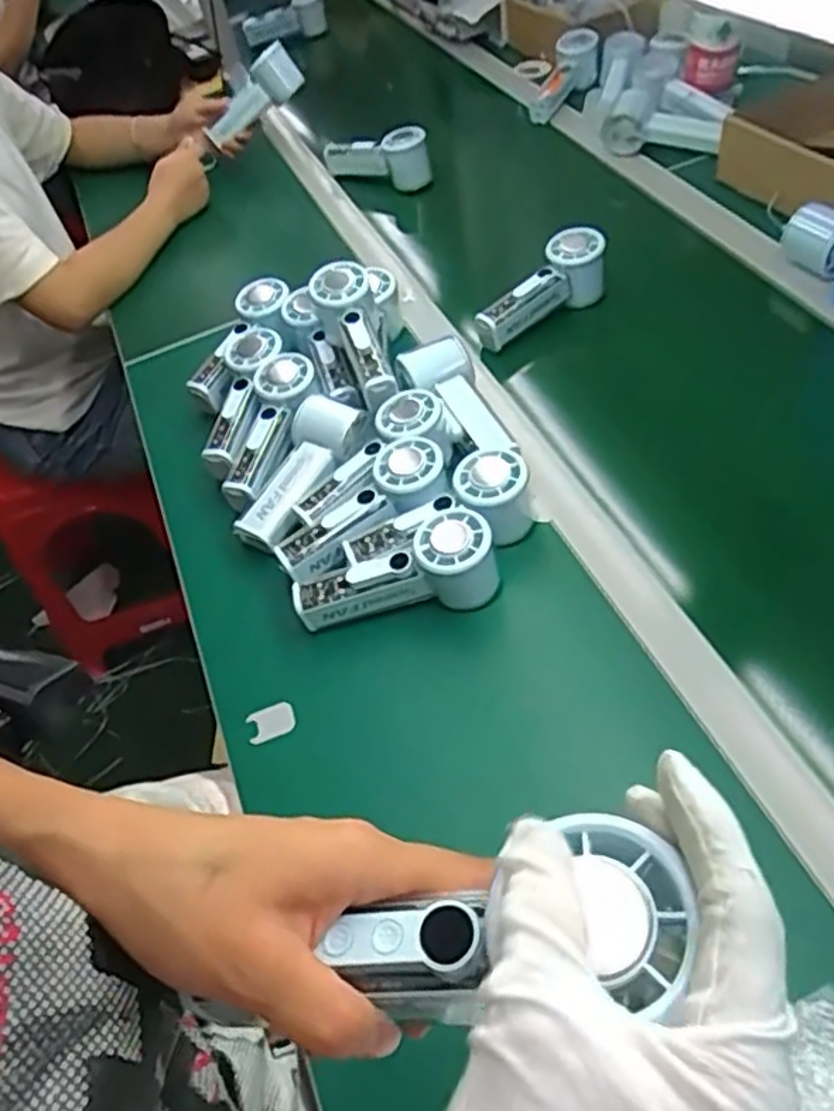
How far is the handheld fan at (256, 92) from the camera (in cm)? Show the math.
Endpoints: (207, 141), (292, 60)
Real span ≈ 16.3 cm
Span in the image = √((292 − 207)² + (141 − 60)²) = 117 px
Focal length ≈ 790 px
Distance = focal length × real span ÷ span in the image = 790 × 16.3 ÷ 117 = 110.1 cm
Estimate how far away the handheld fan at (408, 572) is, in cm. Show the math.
Endpoints: (291, 586), (496, 559)
Real span ≈ 15.9 cm
Span in the image = √((496 − 291)² + (586 − 559)²) = 207 px
Distance = focal length × real span ÷ span in the image = 790 × 15.9 ÷ 207 = 60.7 cm
